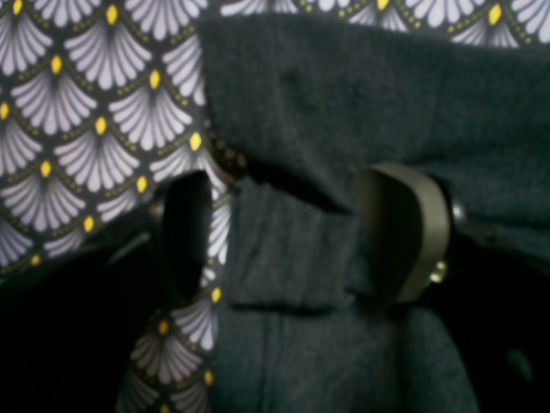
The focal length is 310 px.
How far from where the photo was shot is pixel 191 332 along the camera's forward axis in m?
0.128

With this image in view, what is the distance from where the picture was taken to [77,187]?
124mm

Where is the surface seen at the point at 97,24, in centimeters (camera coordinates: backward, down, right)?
(-11.5, -6.5, -6.3)

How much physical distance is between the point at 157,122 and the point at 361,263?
0.088 meters

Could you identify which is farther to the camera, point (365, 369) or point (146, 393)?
point (146, 393)

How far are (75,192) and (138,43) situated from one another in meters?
0.060

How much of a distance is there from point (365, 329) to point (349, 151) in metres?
0.061

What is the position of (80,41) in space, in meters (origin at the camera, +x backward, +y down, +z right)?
(-0.117, -0.060, -0.070)

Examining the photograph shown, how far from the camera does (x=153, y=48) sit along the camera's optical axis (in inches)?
4.51

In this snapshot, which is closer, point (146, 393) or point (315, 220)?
point (315, 220)

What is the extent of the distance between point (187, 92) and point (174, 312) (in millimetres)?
86

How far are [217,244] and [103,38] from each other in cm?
8.5

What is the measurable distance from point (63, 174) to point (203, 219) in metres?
0.064

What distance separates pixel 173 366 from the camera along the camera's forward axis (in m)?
0.133

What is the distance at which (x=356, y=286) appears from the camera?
101 mm

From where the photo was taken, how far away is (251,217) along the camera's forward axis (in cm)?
10.7

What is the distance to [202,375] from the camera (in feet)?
0.434

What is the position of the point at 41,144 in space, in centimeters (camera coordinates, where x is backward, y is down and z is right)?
(-12.4, -2.3, -8.8)

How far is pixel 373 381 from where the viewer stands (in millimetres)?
104

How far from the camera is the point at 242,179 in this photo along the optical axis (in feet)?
0.357
